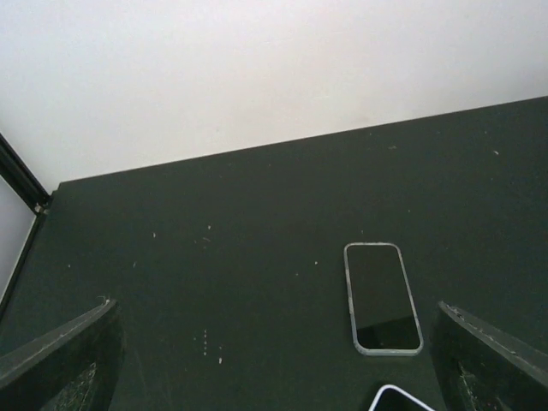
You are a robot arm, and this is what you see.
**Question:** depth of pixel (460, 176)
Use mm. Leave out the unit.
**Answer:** 558

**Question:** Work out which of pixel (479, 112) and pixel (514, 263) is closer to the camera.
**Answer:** pixel (514, 263)

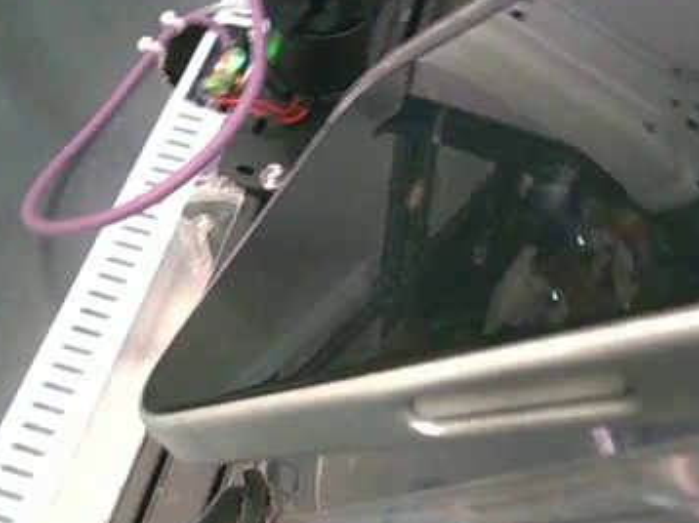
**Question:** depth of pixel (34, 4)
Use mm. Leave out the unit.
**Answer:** 525

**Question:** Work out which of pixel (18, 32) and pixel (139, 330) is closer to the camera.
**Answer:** pixel (139, 330)

